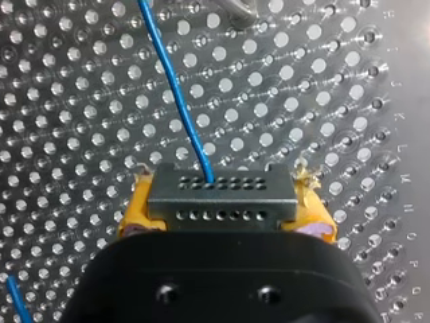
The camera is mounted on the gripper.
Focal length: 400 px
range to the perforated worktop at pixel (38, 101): 30 cm
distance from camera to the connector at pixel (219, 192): 12 cm
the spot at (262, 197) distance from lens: 12 cm
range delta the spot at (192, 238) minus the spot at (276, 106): -18 cm
